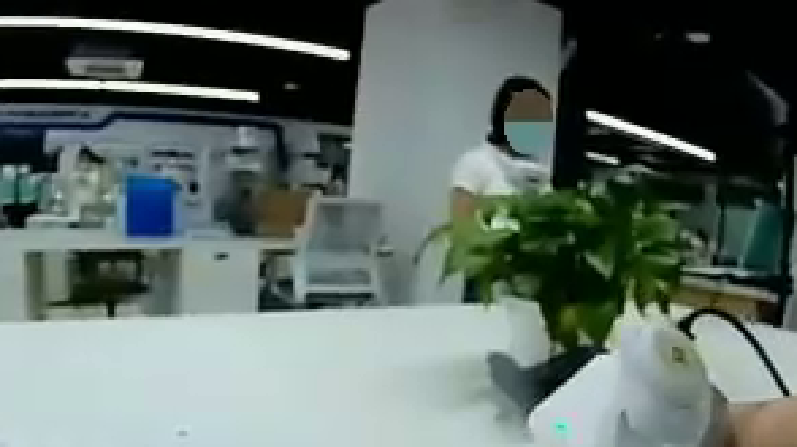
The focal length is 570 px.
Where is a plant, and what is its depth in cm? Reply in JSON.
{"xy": [581, 253], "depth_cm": 70.4}
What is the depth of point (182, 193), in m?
3.110
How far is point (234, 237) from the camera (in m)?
2.803
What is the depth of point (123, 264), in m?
3.319
